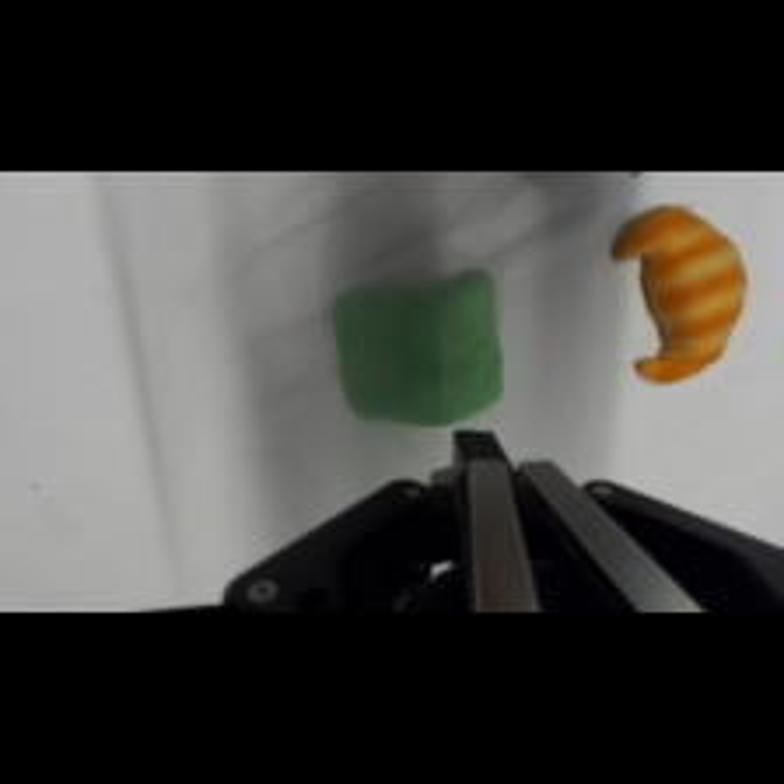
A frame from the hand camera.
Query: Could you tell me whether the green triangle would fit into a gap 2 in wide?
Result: No
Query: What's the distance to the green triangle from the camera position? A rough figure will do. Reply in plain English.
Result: 9 in, roughly.
